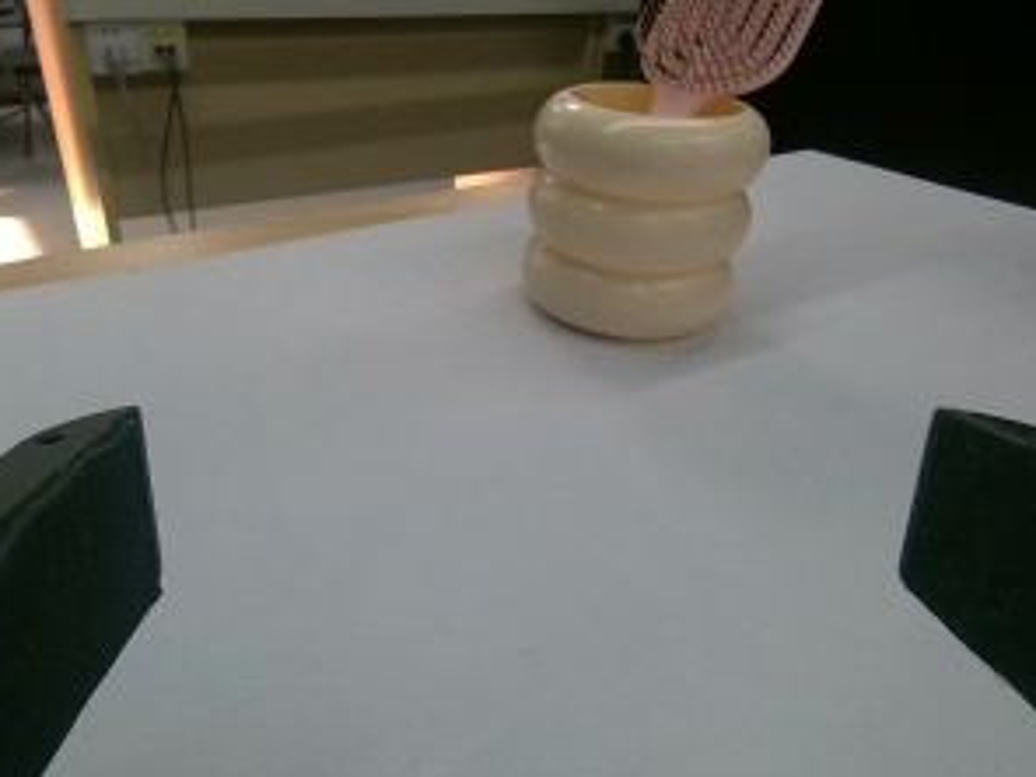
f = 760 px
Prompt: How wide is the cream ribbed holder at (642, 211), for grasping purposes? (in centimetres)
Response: I'd put it at 9.8 cm.

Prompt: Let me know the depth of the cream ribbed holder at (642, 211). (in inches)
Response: Depth: 12.7 in.

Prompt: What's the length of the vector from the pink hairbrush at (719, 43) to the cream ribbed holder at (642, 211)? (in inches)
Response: 3.3 in or so.

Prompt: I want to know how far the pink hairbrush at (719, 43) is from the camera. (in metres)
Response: Roughly 0.330 m.

